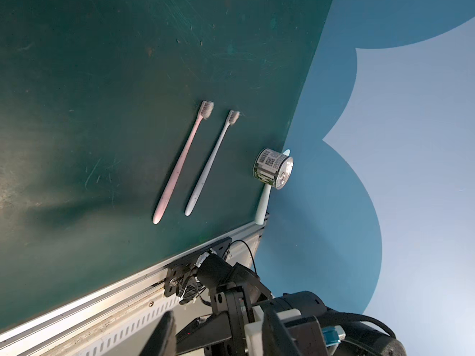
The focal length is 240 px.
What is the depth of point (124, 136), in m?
0.273
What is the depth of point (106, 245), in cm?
31.2
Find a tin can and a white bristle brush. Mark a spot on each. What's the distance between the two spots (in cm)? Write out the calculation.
Tin can: at (273, 164), depth ≈ 52.8 cm
White bristle brush: at (206, 106), depth ≈ 34.5 cm
Gap in the image plane ≈ 15.3 cm
Depth gap = 52.8 - 34.5 = 18.3 cm
Distance = √(gap in the image plane² + depth gap²) = √(15.3² + 18.3²) = 23.9 cm
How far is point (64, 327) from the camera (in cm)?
31.0
